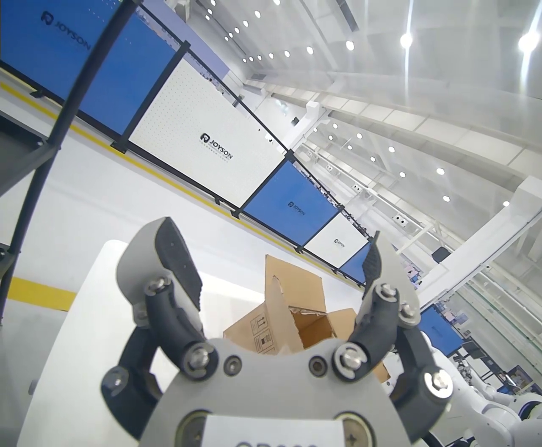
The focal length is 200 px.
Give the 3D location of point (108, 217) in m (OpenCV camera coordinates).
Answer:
(-1.083, -0.039, 1.255)

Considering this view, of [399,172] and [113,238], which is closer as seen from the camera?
[113,238]

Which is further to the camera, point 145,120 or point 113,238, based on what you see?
point 145,120

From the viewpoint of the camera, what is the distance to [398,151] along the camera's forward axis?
7.894 metres

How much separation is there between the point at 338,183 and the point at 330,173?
1.908ft

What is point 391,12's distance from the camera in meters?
5.061

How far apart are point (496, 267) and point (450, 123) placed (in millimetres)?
5099

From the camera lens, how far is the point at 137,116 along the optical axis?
184.0 centimetres

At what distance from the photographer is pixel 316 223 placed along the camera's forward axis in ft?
11.351

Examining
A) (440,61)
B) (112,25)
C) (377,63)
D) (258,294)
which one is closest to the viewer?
(112,25)

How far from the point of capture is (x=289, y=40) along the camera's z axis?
8.198m

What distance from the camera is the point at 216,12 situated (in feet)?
27.954

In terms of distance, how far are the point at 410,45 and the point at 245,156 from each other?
6921 mm

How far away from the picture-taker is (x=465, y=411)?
50.5 cm

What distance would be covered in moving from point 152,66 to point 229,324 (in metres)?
2.199

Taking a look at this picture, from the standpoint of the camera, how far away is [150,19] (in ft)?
4.887

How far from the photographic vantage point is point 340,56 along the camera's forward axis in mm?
7478

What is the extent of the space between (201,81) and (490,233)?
7.731 metres

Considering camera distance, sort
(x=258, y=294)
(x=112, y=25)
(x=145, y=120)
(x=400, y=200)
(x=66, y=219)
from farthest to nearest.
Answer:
(x=400, y=200), (x=145, y=120), (x=66, y=219), (x=258, y=294), (x=112, y=25)

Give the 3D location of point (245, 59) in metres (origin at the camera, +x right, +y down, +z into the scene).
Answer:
(-1.610, -8.406, 10.024)

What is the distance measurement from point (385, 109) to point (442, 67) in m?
2.484

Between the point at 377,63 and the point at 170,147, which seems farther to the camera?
the point at 377,63

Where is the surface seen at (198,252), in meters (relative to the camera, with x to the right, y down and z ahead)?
(-0.648, 0.248, 1.680)
